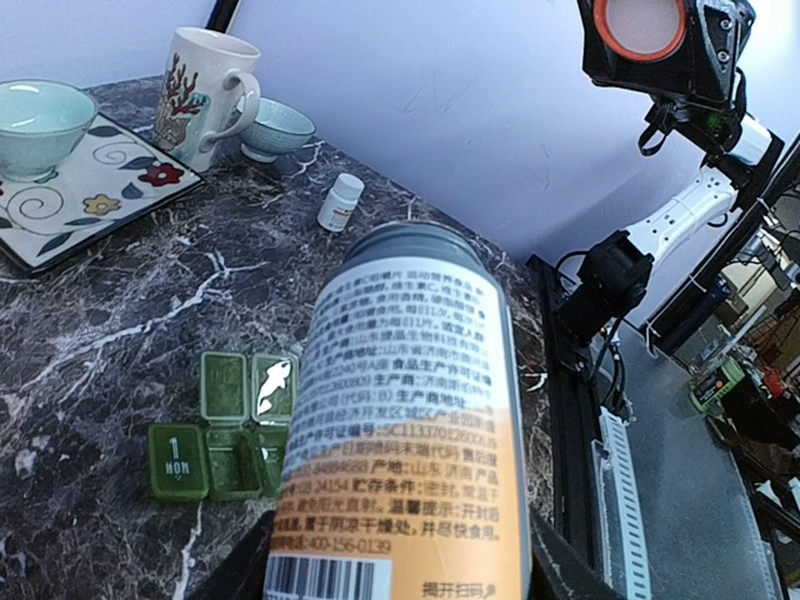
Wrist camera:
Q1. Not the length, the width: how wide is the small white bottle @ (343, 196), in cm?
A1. 3.2 cm

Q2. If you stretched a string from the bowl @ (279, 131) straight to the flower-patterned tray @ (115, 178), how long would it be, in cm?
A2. 19.1 cm

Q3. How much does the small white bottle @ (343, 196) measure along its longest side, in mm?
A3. 63 mm

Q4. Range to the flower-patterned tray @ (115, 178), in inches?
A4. 12.8 in

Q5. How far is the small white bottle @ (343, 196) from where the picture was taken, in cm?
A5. 43.3 cm

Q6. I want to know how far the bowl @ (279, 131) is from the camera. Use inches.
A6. 17.6 in

